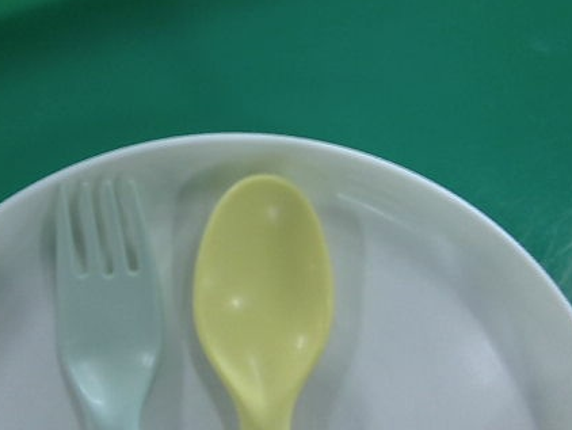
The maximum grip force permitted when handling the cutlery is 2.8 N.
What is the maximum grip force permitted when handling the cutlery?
The maximum permitted grip force is 2.8 N.
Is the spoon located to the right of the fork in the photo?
Yes, the spoon is located to the right of the fork.
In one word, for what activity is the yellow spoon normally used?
Eating
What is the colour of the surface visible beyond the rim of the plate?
Green
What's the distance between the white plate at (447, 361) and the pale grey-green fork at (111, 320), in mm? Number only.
85
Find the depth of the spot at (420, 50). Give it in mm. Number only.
167
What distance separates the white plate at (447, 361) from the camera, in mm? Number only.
162
